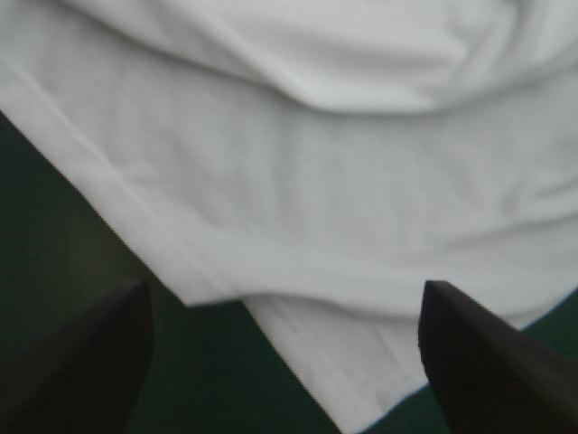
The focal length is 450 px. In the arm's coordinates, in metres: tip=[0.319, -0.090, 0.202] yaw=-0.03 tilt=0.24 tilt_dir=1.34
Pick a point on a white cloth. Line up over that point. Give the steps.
White cloth: at (318, 216)
Where the gripper would land: (276, 223)
Gap right in the picture ≈ 0.023 m
Gap up in the picture ≈ 0.003 m
Picture right, in the arm's axes = (cos(yaw), sin(yaw)) = (cos(-0.03), sin(-0.03)) = (1.000, -0.030)
Picture up, in the arm's axes = (-sin(yaw), cos(yaw)) = (0.030, 1.000)
Move = gap right · picture right + gap up · picture up = 0.023 · (1.000, -0.030) + 0.003 · (0.030, 1.000) = (0.023, 0.002) m
Goal = tip + move = (0.319, -0.090) + (0.023, 0.002) = (0.342, -0.088) m
Length of the move = √(0.023² + 0.002²) = 0.023 m
Lined up to begin with (within 0.02 m)? 0.023 ≥ 0.02, so no
